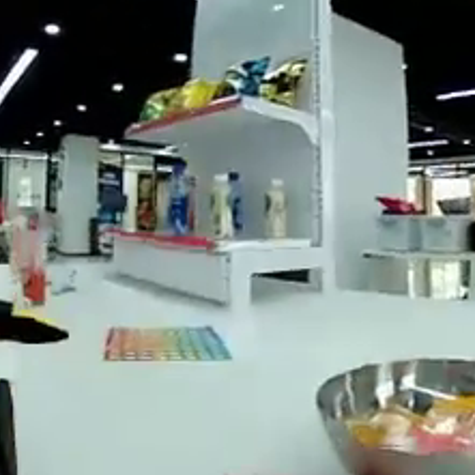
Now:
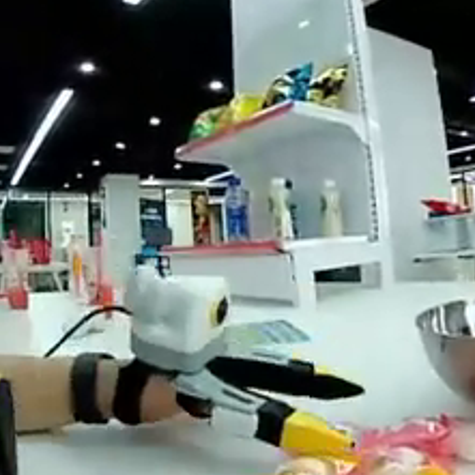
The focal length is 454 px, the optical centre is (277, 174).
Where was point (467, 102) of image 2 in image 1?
[434, 99]
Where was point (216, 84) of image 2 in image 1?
[180, 57]
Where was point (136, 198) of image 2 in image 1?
[95, 162]
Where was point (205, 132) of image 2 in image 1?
[155, 113]
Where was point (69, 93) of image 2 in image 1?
[34, 53]
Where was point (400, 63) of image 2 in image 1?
[368, 56]
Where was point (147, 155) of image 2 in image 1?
[107, 121]
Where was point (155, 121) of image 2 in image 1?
[118, 87]
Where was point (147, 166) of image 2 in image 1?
[107, 131]
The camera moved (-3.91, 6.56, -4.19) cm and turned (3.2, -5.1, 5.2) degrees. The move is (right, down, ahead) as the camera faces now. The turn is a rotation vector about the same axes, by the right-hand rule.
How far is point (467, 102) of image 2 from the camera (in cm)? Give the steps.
In image 1: (434, 99)
Lens distortion: too large to triangulate
Estimated depth ≈ 524.4 cm
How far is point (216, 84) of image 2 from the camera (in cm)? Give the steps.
In image 1: (180, 57)
Lens distortion: too large to triangulate
Estimated depth ≈ 490.3 cm
